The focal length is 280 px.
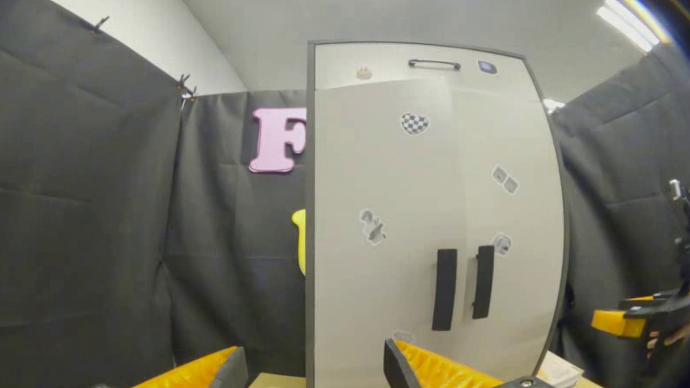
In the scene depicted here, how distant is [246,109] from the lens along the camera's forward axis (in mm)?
1195

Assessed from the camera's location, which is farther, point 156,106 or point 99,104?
point 156,106

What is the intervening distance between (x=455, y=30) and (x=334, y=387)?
113.40 inches

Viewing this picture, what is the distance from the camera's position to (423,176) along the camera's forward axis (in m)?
0.46

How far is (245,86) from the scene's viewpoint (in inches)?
115.46

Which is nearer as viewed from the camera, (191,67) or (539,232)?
(539,232)

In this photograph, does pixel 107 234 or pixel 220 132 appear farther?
pixel 220 132

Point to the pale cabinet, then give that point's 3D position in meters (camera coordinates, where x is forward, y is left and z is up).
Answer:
[399,238], at (0.456, -0.094, -0.085)

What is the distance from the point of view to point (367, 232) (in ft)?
1.56

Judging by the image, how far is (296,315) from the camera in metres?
0.98

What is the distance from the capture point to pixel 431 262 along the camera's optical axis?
1.423ft

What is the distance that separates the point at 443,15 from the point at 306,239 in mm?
2468

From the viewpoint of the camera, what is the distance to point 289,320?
0.98 metres

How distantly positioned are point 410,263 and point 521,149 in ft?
1.22

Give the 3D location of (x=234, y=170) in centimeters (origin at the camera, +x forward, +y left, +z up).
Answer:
(110.2, 46.4, 11.7)

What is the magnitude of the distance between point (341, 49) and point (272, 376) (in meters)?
1.38

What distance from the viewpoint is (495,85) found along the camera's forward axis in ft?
1.82

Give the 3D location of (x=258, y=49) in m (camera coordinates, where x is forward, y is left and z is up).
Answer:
(2.307, 0.799, 1.647)
